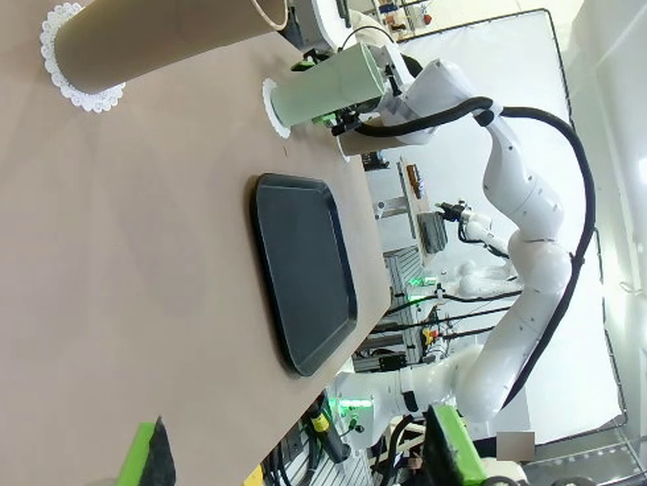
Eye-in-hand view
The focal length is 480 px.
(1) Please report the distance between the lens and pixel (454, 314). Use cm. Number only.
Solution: 271.8
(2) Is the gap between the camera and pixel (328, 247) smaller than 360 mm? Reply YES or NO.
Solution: NO
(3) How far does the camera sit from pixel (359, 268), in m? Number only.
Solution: 1.031
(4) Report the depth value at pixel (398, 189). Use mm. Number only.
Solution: 2444
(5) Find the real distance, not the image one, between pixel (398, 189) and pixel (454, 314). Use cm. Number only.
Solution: 84.0
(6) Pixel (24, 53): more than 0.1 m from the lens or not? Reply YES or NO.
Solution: YES
